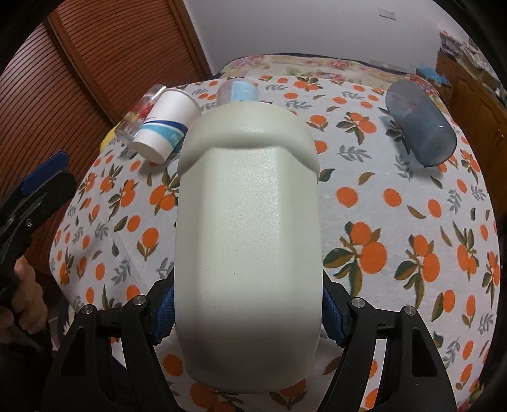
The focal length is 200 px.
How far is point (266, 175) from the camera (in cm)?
7.9
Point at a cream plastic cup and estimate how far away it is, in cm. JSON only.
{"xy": [247, 241], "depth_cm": 7.0}
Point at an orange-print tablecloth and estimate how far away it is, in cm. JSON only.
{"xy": [396, 222], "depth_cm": 13.6}
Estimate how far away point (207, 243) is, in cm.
7.2
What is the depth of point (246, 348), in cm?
5.8
